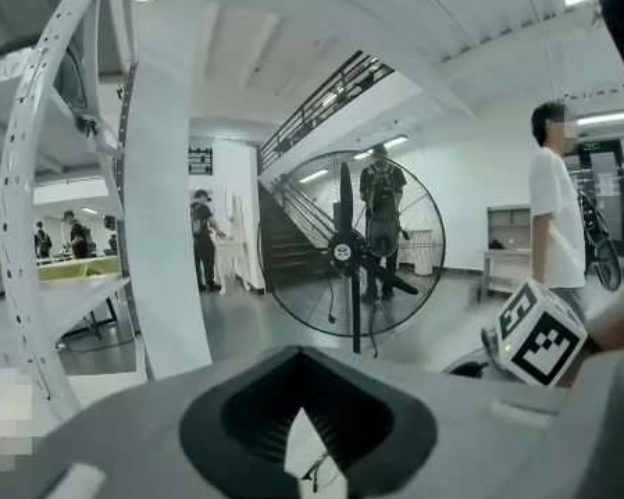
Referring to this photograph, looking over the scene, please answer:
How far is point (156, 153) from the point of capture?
530 millimetres

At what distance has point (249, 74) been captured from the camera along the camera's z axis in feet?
13.946

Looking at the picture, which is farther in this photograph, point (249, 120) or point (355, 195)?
point (249, 120)

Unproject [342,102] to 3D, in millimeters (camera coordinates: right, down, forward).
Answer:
(541, -2451, 3030)

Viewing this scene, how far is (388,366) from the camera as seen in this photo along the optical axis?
0.082 meters

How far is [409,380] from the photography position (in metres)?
0.069

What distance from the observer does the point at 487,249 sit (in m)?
2.447

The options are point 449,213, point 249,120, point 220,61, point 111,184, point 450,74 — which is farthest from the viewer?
point 249,120

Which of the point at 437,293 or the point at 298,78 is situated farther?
the point at 298,78

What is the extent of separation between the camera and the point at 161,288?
0.572m

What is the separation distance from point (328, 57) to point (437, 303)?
5.233 m

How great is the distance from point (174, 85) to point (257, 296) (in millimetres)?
2466

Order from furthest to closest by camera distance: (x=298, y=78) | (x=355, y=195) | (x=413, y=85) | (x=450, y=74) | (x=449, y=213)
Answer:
(x=298, y=78)
(x=449, y=213)
(x=413, y=85)
(x=450, y=74)
(x=355, y=195)

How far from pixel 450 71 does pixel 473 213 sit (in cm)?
189.0

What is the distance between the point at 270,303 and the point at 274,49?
5337 mm

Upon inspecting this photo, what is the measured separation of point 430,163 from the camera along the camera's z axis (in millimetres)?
2962

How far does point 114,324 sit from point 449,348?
138.87 inches

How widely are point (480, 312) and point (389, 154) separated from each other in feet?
9.359

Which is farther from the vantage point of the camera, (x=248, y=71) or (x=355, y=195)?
(x=248, y=71)

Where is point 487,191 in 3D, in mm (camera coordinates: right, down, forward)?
(2437, -785, 2392)

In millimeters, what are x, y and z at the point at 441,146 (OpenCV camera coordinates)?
(2016, -1566, 2769)

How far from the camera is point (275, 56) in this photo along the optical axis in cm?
377.4

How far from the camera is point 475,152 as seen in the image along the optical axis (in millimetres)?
2402
